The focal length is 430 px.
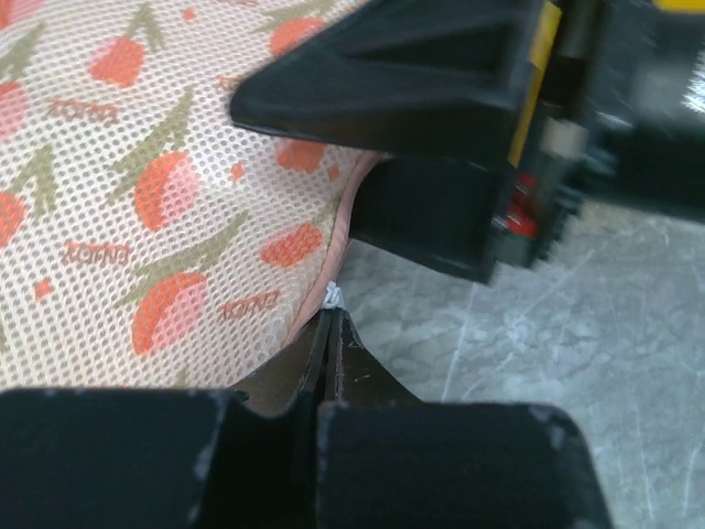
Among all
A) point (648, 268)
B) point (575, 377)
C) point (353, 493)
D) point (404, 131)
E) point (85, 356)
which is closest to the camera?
point (353, 493)

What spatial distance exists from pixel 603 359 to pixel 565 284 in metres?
0.059

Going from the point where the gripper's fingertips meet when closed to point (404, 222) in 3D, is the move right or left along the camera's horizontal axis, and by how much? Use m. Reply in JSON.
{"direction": "right", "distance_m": 0.027}

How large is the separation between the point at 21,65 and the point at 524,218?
18.6cm

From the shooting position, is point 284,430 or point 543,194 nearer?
point 284,430

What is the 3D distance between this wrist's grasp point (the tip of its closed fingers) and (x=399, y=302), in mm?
102

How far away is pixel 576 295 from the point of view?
0.295 meters

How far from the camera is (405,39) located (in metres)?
0.105

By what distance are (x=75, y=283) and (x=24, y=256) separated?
0.74 inches

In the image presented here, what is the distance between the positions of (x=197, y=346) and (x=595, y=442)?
26.7 cm

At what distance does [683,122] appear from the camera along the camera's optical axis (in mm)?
106

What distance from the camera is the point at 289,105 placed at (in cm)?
11.2

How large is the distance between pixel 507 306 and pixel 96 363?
0.225 m

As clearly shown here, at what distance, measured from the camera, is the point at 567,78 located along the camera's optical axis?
118 mm

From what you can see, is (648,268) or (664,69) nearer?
(664,69)

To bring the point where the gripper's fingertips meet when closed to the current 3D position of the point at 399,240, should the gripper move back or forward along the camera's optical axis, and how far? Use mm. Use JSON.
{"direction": "forward", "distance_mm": 22}

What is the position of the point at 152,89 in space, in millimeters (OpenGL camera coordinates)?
(-76, 68, -164)

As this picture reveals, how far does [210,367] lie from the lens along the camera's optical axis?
0.158 m

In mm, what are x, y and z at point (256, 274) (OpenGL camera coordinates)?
(-36, -3, -165)

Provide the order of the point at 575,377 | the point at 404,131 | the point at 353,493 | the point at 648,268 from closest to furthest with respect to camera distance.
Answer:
the point at 353,493
the point at 404,131
the point at 575,377
the point at 648,268

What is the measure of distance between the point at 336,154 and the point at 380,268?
91 mm

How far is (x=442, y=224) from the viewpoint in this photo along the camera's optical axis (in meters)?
0.170

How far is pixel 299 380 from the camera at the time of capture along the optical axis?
8.5 centimetres

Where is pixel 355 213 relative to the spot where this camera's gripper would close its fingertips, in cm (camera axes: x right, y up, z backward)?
(0.8, 4.0, -2.8)

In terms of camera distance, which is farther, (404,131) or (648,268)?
(648,268)

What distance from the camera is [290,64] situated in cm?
11.7

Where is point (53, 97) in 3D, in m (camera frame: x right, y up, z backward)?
(-0.110, 0.063, -0.157)
